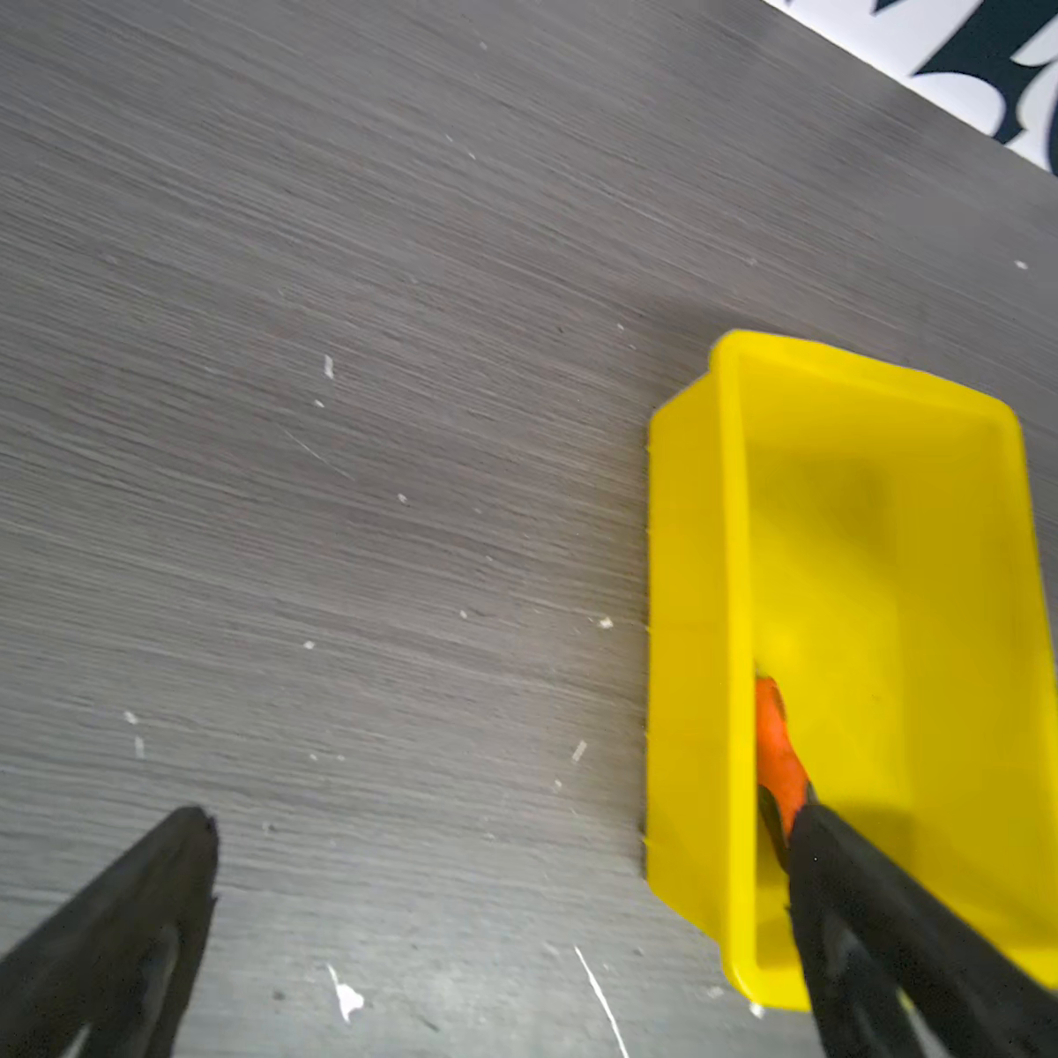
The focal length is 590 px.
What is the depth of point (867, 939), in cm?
7.6
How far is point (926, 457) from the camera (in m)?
0.320
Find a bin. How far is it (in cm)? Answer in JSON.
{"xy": [694, 642], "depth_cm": 24.9}
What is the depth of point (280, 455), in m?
0.266
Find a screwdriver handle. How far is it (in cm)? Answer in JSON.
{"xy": [777, 742], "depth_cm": 28.8}
